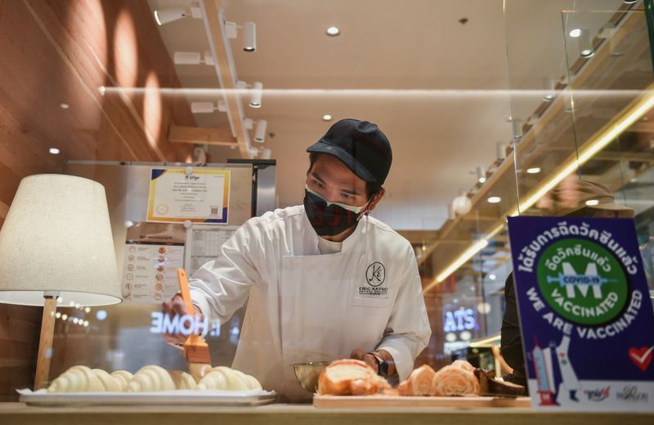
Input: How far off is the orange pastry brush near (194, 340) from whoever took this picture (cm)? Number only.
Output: 189.6
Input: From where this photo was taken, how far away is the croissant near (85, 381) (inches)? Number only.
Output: 65.8
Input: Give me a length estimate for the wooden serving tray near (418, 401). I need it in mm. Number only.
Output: 392
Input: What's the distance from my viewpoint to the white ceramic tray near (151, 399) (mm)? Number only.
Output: 1602
